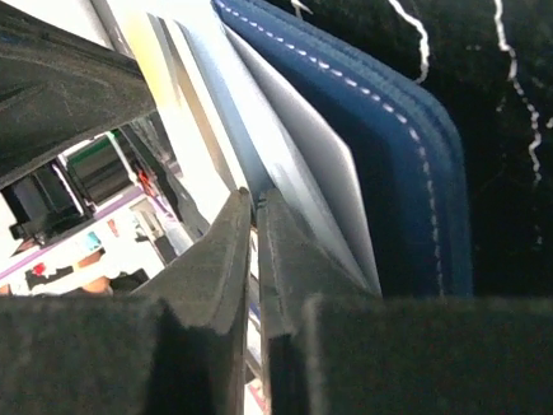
The blue cover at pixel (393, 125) is located 8.2 cm from the end effector's fingertips.
